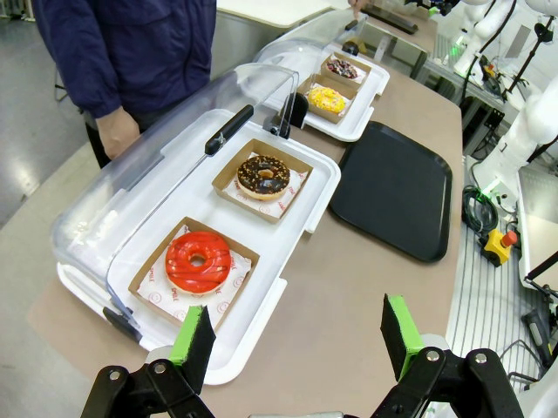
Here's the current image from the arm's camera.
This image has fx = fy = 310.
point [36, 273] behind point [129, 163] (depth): 33.8 inches
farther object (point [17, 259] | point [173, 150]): point [17, 259]
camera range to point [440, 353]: 3.7 inches
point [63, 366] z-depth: 39.5 inches
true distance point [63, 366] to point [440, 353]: 57.3 inches
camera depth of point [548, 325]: 25.0 inches
